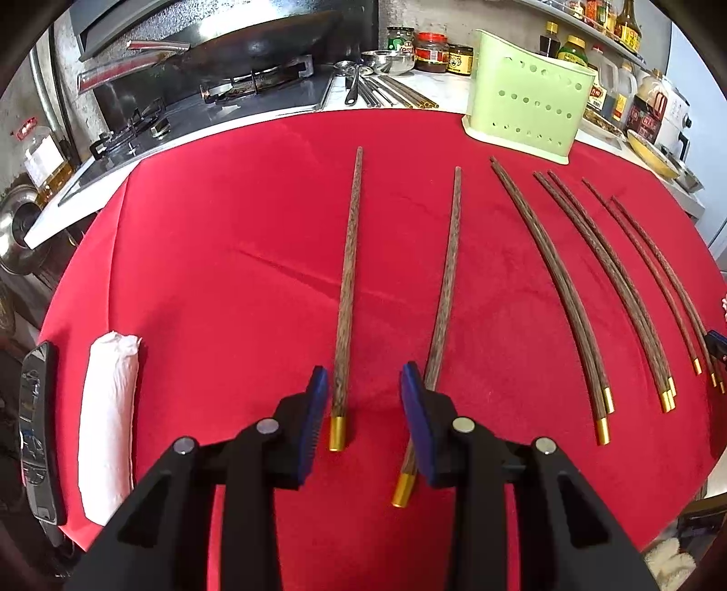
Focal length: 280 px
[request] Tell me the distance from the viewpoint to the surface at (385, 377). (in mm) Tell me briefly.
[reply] Roughly 131 millimetres from the viewpoint.
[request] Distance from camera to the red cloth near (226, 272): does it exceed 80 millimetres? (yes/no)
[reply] yes
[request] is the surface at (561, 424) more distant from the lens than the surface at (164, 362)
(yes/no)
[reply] no
